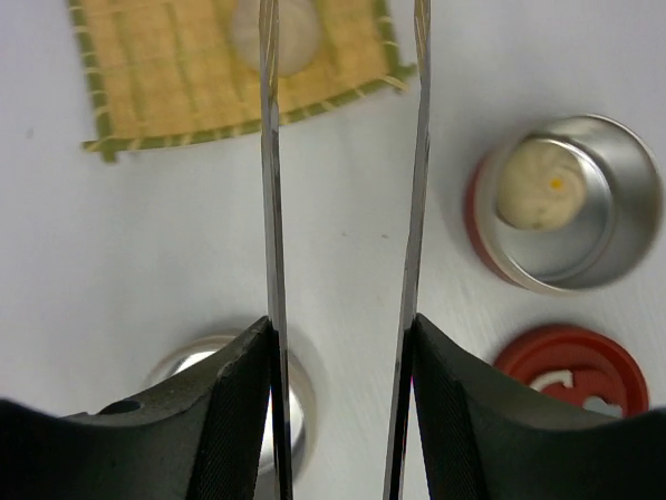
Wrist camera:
[request] Quick sanity check: is the blurred white bun near 298,38 closer than 100 millimeters to the end effector tips?
[reply] no
